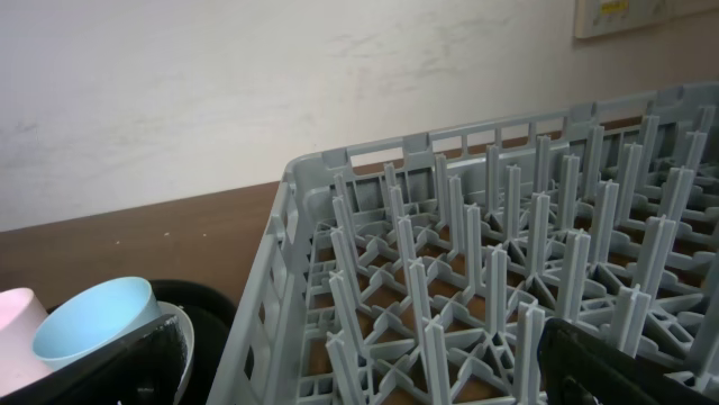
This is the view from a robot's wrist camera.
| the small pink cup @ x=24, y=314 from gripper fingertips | 0.30 m. |
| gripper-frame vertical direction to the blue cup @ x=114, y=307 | Down. |
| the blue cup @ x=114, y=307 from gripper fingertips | 0.27 m. |
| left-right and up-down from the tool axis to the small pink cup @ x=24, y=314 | 0.25 m to the left, 0.11 m down. |
